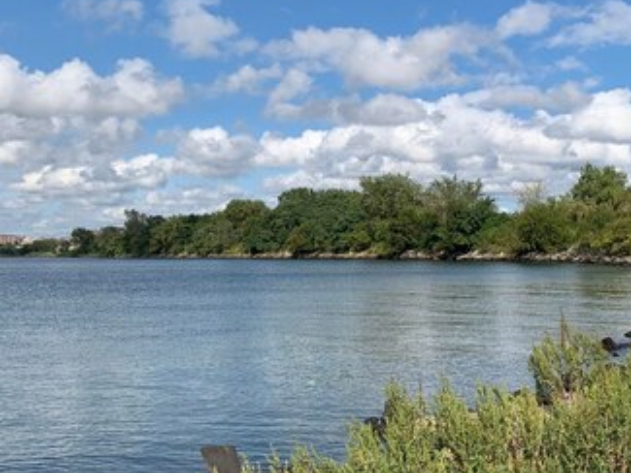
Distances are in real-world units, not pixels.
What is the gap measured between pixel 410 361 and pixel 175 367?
864 cm

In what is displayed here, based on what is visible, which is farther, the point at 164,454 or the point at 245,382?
the point at 245,382

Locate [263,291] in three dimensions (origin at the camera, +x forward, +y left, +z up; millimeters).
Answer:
(77060, 4537, -4950)

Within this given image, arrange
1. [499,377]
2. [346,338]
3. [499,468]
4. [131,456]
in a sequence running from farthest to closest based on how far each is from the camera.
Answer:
[346,338], [499,377], [131,456], [499,468]

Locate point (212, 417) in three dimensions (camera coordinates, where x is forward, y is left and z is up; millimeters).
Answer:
(22713, 2611, -4722)

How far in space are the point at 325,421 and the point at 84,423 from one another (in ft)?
21.3

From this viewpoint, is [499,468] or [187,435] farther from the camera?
[187,435]

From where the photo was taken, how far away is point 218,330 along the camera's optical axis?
44.0m

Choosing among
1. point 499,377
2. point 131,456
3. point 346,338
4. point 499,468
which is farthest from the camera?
point 346,338

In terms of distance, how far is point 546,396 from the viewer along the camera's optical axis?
1550 centimetres

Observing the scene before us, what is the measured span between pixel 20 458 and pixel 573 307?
37707 mm

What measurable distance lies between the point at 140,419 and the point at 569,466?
16997 mm

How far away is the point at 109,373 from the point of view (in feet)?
102

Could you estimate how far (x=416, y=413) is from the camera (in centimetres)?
1059

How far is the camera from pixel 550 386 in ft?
46.8

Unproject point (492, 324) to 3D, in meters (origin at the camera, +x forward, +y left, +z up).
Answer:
(41.30, -8.85, -4.43)

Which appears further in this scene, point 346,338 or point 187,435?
point 346,338

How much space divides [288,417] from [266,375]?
6.82m

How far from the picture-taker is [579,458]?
8035 millimetres

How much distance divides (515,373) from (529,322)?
15404 mm

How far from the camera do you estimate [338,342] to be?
3650 centimetres

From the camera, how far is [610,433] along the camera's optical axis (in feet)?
26.5

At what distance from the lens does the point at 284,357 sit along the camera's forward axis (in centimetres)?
3233
